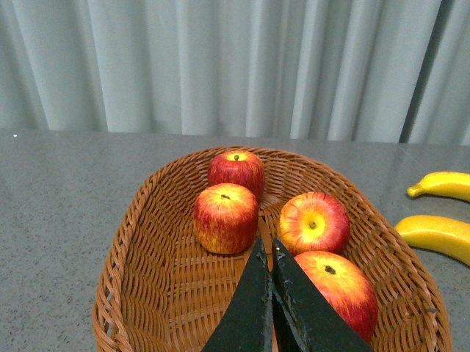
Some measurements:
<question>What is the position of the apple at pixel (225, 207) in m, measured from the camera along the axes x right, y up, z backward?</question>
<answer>(-0.008, -0.025, -0.276)</answer>
